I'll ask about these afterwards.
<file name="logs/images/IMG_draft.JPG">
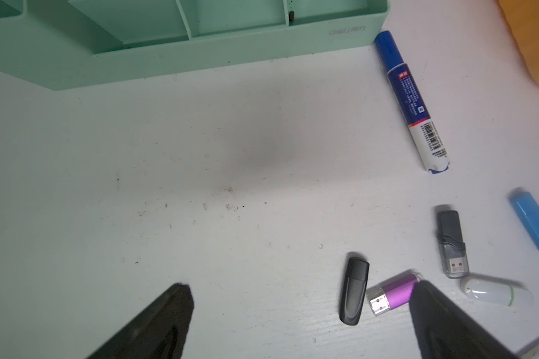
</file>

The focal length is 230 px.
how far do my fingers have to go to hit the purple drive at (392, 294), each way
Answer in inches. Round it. 3 inches right / 4 inches down / 3 inches forward
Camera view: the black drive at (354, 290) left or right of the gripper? right
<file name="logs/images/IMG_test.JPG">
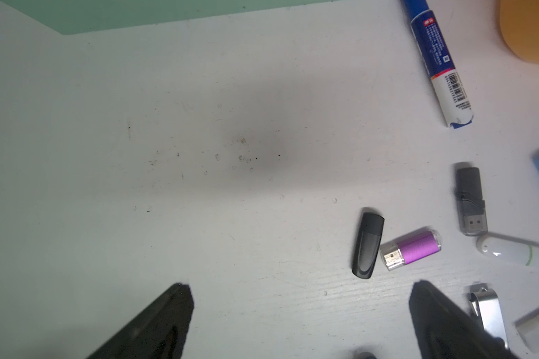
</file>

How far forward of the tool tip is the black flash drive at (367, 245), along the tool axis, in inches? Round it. 3 inches
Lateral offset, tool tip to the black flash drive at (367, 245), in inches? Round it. 2 inches right
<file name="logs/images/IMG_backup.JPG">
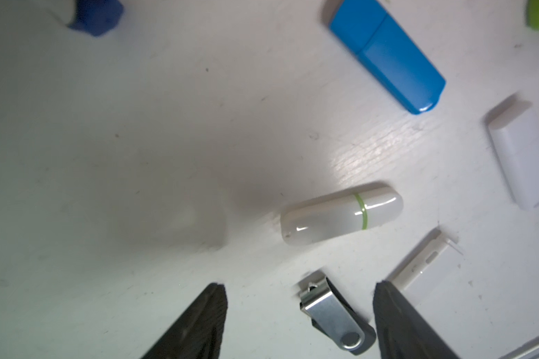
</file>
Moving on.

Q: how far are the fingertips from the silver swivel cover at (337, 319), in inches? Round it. 2 inches
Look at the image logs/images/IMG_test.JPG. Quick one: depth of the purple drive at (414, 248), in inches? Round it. 8 inches
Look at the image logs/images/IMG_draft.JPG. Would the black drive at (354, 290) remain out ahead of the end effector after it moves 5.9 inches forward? no
